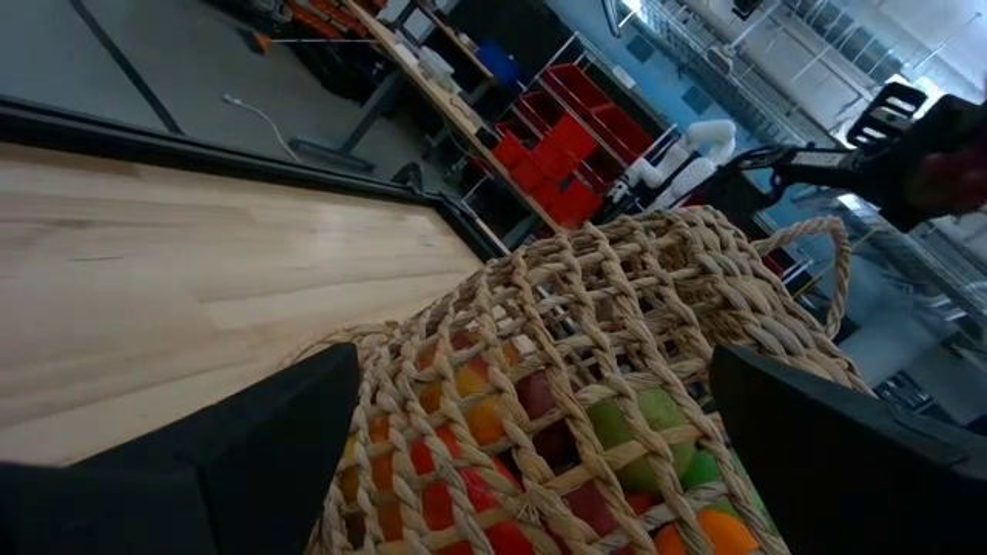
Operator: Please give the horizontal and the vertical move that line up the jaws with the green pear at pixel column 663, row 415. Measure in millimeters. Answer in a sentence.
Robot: Aiming the tool tip at the green pear at pixel column 663, row 415 without moving forward requires 52mm right and 56mm down.
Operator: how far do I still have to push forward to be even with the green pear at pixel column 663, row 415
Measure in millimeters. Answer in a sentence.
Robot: The forward offset of the green pear at pixel column 663, row 415 from the gripper's fingertips along the gripper's pointing direction is 63mm.
